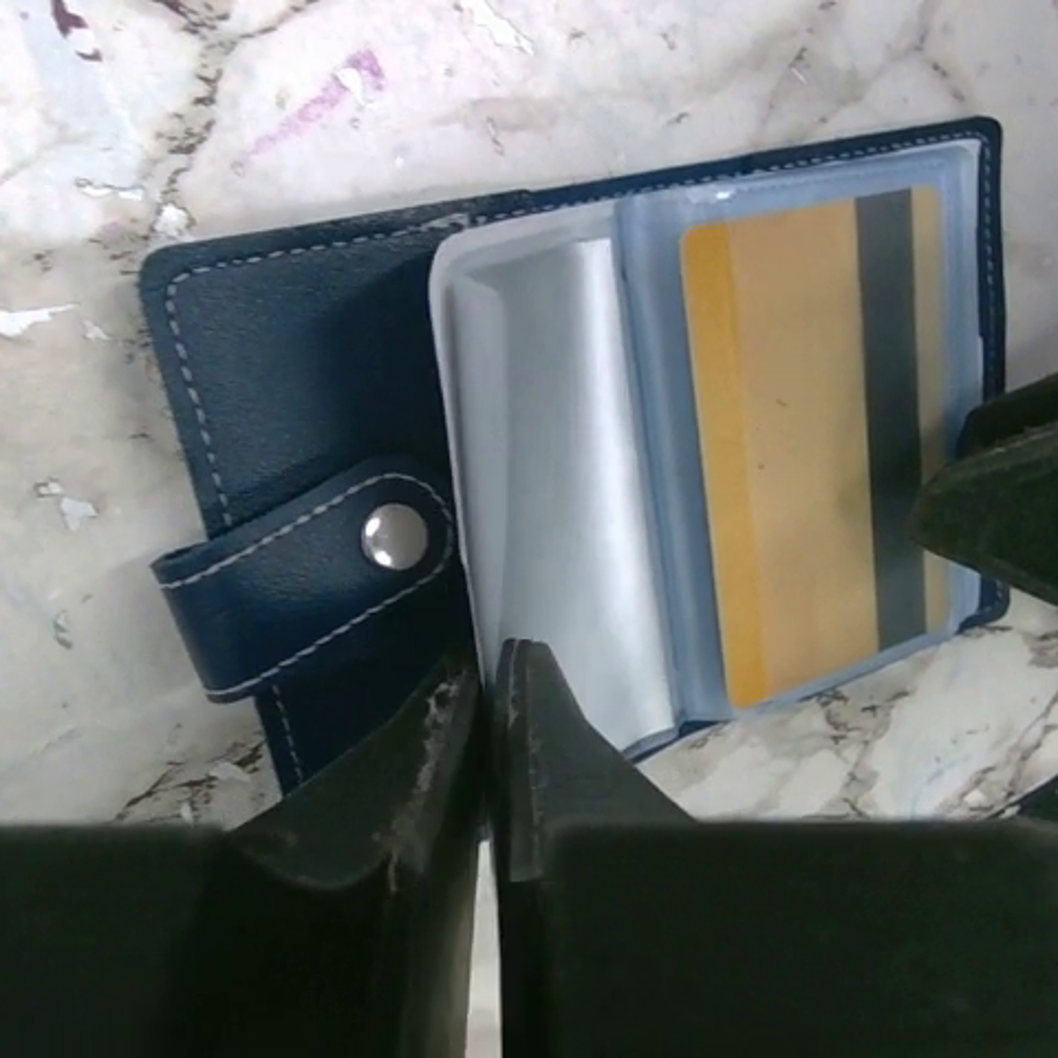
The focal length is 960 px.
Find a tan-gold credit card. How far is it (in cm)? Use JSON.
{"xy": [814, 285], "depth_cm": 16.0}
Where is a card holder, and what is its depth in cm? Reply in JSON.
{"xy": [287, 309], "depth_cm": 13.3}
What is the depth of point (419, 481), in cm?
14.5
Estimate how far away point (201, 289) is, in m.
0.127
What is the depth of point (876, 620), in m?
0.184
